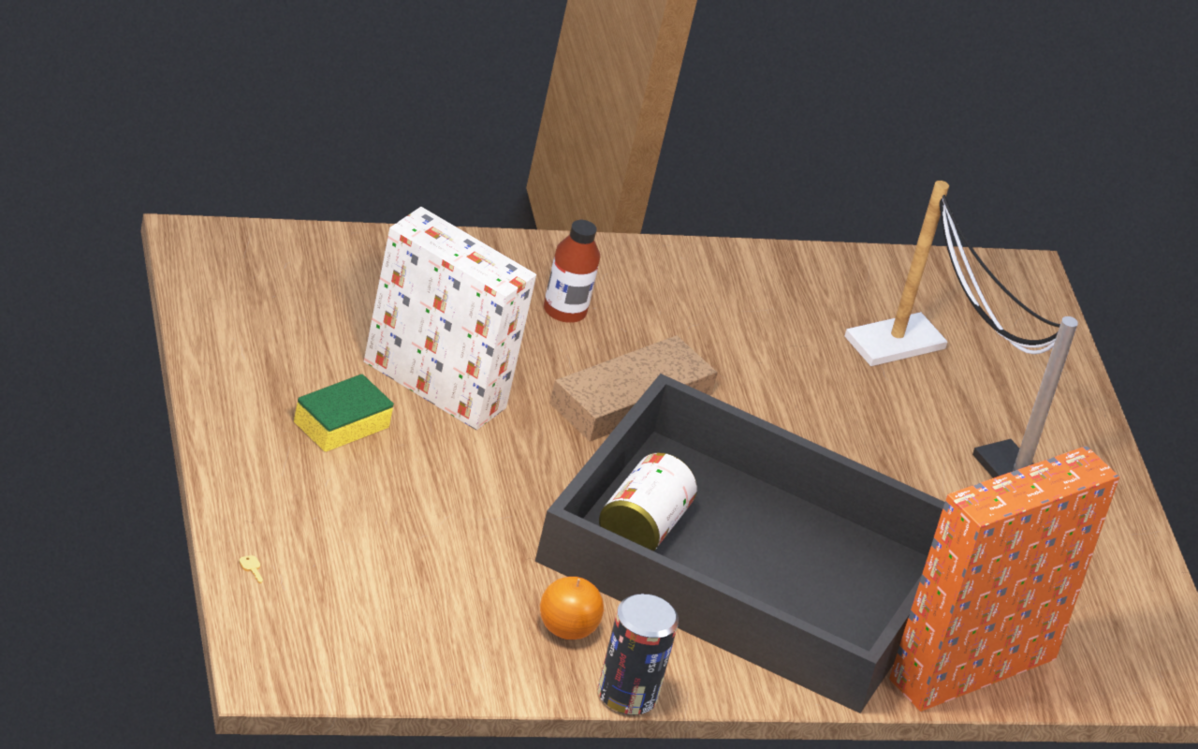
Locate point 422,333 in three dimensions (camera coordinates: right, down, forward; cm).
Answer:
(-20.1, -4.6, 473.7)

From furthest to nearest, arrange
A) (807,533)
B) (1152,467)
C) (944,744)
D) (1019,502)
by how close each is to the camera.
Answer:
(1152,467) → (944,744) → (807,533) → (1019,502)

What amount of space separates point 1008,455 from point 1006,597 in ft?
1.390

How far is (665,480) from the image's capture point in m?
4.632

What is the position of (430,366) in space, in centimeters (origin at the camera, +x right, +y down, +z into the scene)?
(-19.3, -0.9, 475.4)

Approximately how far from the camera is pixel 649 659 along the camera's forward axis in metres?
4.383

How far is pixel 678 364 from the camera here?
4862 mm

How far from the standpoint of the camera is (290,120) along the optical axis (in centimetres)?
666.9

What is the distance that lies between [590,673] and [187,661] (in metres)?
1.306

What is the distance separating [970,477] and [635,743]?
99.9 cm

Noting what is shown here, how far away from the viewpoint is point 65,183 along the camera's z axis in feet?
21.096

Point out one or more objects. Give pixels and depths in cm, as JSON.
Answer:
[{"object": "box", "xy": [625, 383], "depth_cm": 481.6}]

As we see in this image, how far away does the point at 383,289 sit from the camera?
4.743 metres

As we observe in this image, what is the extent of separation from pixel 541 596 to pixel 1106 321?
2303 millimetres

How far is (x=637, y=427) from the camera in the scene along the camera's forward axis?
4728 millimetres

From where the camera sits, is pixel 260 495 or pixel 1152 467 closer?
pixel 260 495

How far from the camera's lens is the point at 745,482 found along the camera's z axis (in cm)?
477.1

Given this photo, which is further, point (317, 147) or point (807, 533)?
point (317, 147)
